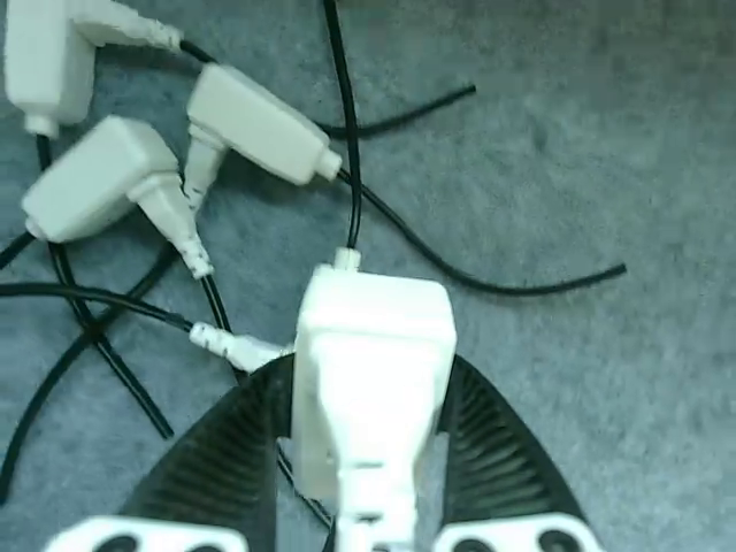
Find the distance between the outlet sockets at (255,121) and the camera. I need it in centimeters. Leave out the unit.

18.7

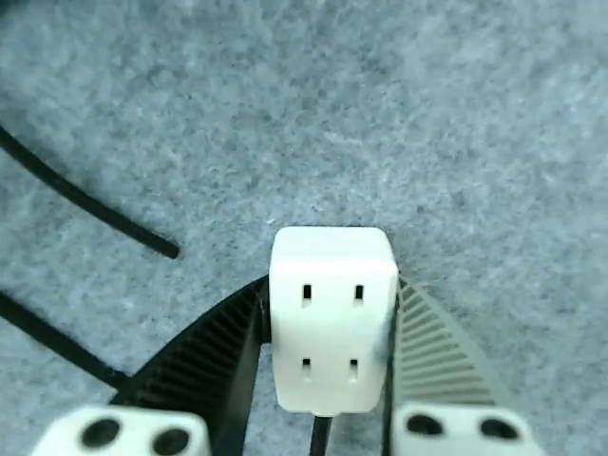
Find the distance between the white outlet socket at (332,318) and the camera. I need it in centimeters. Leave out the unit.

11.3

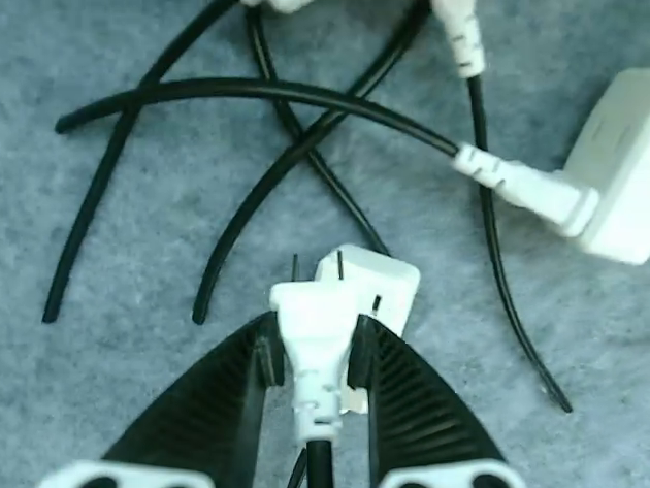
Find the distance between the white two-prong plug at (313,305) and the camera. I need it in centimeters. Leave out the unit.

12.2

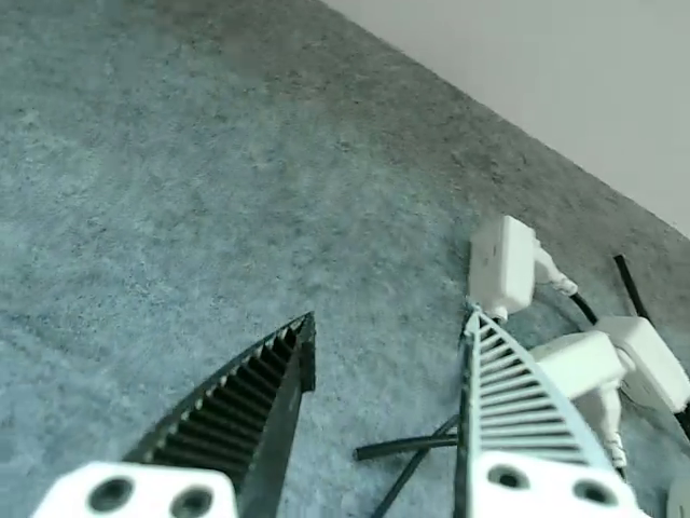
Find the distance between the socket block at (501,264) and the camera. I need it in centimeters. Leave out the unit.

25.5

